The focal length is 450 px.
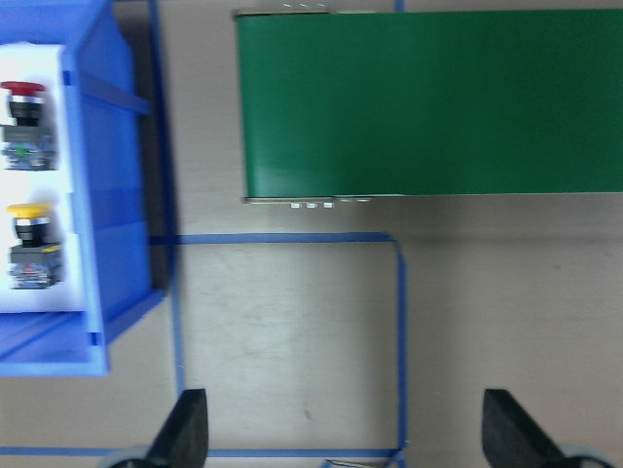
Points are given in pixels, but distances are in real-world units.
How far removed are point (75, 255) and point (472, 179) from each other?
38.2 centimetres

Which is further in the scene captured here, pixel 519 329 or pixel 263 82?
pixel 519 329

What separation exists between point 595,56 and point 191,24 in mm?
368

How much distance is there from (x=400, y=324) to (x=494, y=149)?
0.661 feet

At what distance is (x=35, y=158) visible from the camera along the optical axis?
0.405 m

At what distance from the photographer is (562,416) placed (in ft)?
1.604

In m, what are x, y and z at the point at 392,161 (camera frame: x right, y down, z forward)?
(0.068, -0.064, 0.390)

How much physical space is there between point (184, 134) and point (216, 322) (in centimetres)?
19.9

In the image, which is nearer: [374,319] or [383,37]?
[383,37]

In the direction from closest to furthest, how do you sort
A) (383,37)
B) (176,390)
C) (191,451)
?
(191,451)
(383,37)
(176,390)

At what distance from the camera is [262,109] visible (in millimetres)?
386

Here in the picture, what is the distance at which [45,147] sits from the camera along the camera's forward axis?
1.353 ft

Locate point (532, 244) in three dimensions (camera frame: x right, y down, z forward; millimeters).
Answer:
(226, 9, 466)

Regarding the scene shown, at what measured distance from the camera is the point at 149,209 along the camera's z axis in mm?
469

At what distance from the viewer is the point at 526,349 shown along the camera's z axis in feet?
1.575

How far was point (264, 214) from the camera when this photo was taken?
0.467 meters

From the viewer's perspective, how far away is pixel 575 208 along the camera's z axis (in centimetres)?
46.0

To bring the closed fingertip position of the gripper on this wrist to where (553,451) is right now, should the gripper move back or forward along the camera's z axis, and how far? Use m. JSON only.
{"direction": "back", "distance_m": 0.049}

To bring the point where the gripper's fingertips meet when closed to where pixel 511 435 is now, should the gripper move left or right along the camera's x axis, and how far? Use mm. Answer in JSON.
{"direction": "right", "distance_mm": 42}

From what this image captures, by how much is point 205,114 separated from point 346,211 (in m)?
0.172

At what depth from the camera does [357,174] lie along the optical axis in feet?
1.285

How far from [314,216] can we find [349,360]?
0.521 feet

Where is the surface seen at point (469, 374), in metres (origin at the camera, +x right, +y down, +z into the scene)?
(0.167, 0.149, 0.485)

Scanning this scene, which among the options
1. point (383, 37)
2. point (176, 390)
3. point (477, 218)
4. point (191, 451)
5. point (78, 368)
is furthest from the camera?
point (176, 390)

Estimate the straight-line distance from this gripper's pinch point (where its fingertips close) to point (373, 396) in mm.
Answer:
354

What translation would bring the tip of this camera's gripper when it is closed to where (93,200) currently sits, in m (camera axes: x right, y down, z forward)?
(-0.186, -0.085, 0.196)
